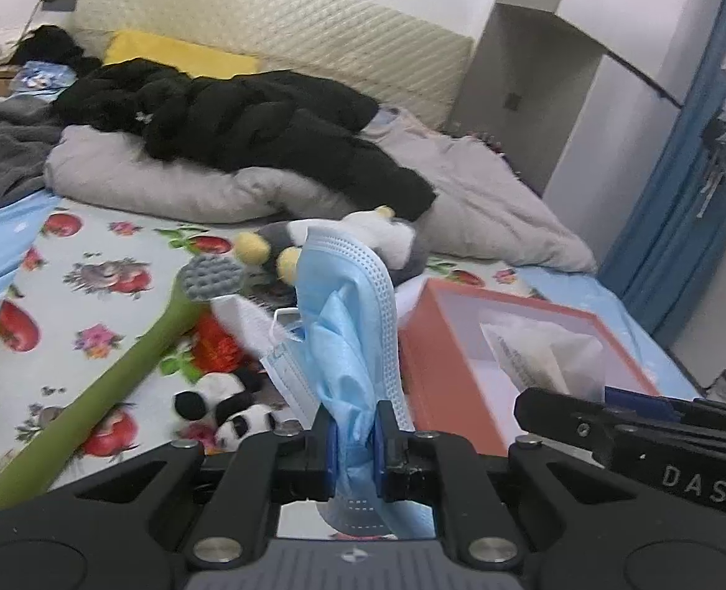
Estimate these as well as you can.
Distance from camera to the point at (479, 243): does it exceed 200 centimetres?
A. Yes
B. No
B
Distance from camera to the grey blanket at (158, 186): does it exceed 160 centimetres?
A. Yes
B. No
B
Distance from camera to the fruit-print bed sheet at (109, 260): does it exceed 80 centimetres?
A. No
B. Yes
A
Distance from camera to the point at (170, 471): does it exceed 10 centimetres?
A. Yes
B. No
B
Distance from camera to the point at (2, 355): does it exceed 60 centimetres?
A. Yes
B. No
B
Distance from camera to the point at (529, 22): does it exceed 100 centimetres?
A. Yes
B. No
A
